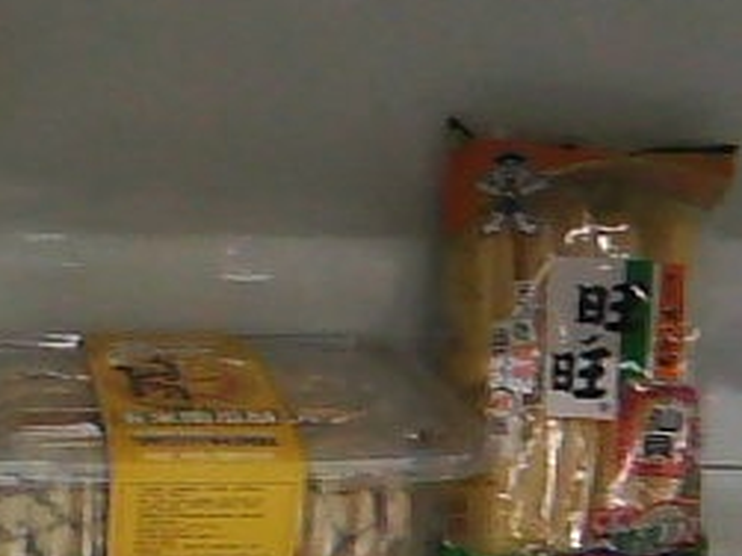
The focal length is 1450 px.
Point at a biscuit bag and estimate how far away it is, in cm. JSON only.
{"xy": [566, 323], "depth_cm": 63.9}
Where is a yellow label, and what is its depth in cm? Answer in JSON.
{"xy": [202, 436], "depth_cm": 55.2}
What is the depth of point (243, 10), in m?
0.638
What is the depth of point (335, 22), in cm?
64.5
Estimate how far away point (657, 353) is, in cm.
63.9
